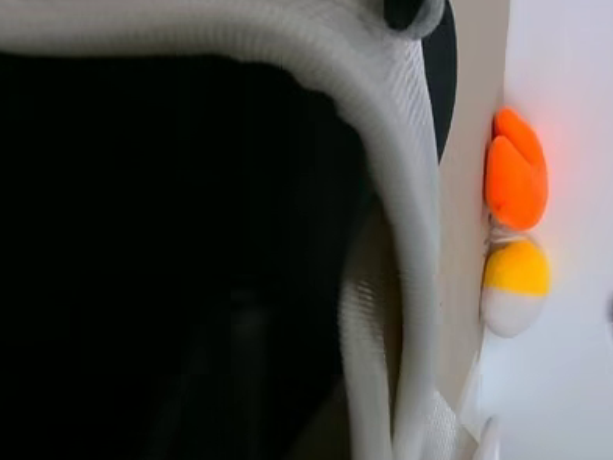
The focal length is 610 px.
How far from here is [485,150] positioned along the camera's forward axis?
431 mm

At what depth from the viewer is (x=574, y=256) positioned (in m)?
0.539

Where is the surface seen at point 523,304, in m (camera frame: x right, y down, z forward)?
(0.190, 0.066, 0.518)

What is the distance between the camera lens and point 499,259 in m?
0.504

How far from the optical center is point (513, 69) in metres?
0.509

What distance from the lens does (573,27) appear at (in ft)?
1.579

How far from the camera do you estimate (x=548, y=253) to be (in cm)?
54.8

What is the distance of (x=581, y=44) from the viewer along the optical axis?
1.585 ft

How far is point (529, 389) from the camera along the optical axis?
1.987 ft

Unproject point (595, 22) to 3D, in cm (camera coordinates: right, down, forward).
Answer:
(23.2, -16.8, 47.4)

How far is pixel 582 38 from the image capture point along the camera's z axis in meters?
0.481
